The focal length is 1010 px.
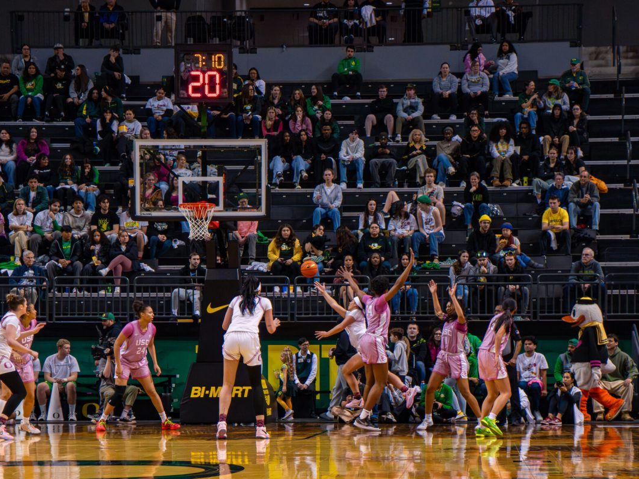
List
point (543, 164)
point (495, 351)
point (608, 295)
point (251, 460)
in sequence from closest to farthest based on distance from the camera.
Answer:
point (251, 460)
point (495, 351)
point (608, 295)
point (543, 164)

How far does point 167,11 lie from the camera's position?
95.2 ft

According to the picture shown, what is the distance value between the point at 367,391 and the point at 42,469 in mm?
5664

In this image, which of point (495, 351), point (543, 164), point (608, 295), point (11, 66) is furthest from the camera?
point (11, 66)

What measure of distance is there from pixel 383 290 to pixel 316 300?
5.69m

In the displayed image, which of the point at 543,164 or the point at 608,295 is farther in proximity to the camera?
the point at 543,164

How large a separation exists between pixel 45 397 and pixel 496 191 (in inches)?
451

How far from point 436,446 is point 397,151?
1406 cm

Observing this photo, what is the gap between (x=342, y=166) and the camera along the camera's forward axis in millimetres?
24454

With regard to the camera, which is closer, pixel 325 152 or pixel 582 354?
pixel 582 354

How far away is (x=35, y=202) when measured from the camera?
23.3 metres

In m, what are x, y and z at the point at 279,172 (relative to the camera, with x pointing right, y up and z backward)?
(-0.97, 1.64, -24.70)

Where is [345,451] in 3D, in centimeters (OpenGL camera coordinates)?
(30, -249, -1183)

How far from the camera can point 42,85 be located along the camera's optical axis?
90.0 ft

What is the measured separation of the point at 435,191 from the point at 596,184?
3.75 meters

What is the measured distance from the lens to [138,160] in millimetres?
16791

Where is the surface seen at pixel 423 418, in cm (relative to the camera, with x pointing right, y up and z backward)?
(177, -307, -1724)

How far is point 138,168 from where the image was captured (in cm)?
1671

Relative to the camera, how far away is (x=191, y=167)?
17933 millimetres

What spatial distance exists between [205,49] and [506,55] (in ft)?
43.8

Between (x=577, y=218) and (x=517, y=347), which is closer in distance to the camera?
(x=517, y=347)

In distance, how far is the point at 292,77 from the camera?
95.0 ft

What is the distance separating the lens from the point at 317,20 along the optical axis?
96.7 ft
